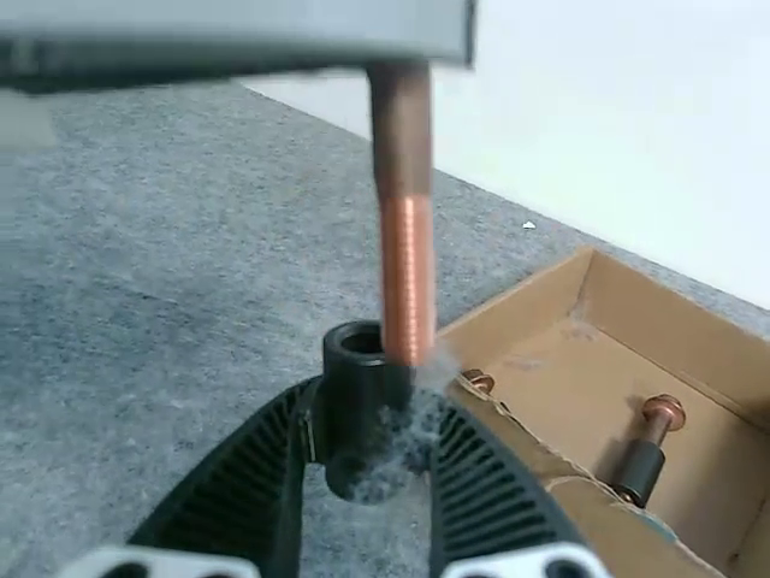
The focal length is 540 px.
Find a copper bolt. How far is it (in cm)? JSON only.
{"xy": [404, 216], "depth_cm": 9.7}
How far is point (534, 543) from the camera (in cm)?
8.0
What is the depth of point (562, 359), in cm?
32.6
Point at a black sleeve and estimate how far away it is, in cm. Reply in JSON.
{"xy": [357, 411], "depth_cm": 10.7}
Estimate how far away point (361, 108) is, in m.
0.548
